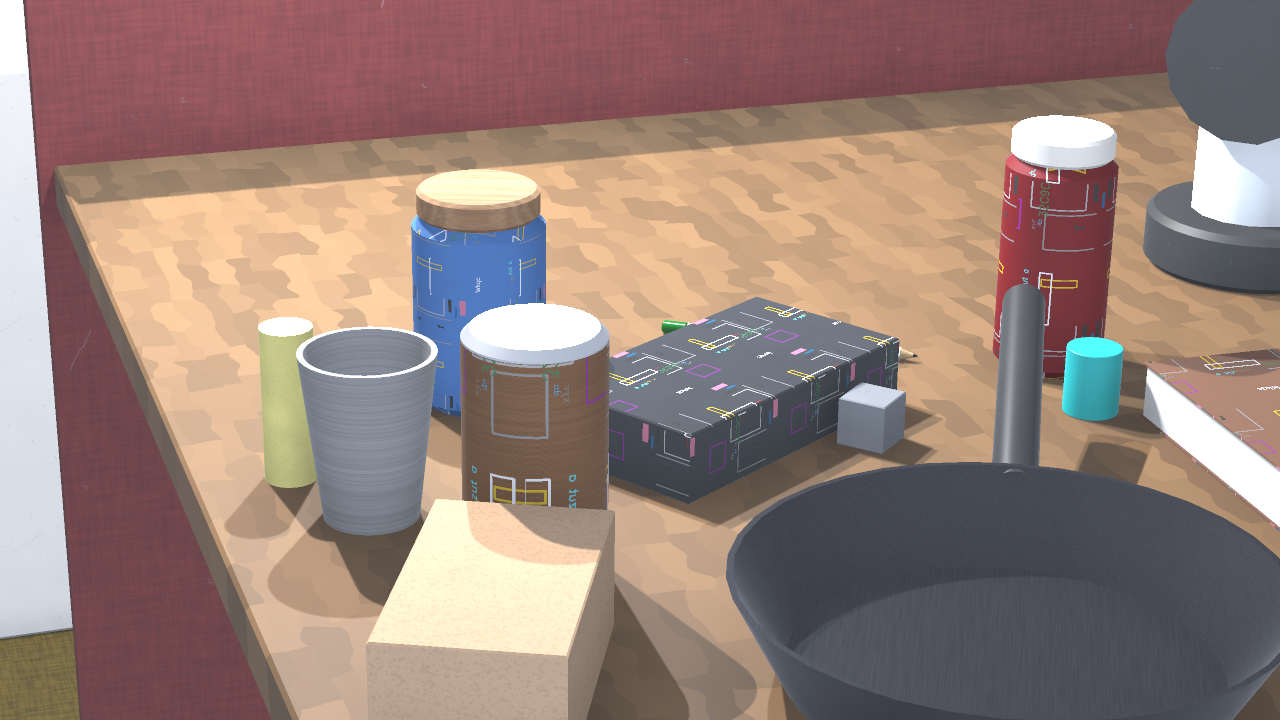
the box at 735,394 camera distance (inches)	49.6
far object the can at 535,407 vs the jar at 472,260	jar
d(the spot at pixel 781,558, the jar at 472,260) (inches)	10.5
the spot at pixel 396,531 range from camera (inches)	47.0
